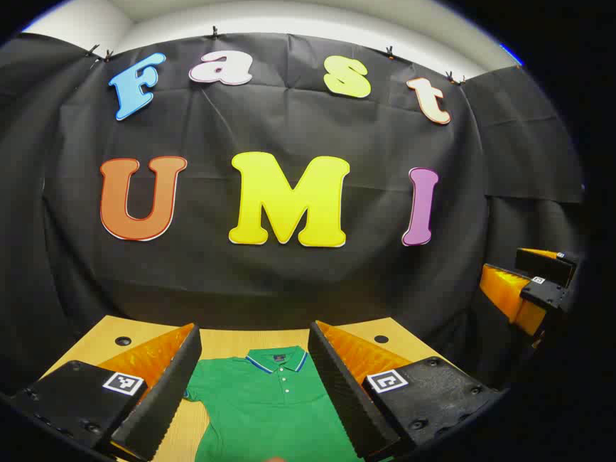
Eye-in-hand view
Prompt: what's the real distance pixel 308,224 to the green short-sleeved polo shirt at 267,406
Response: 53.6 centimetres

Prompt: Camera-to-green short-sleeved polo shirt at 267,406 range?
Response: 33.4 centimetres

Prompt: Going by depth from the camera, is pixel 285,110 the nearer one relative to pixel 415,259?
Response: yes

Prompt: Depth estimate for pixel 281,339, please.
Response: 62.4 centimetres

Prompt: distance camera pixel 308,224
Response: 63.9 centimetres

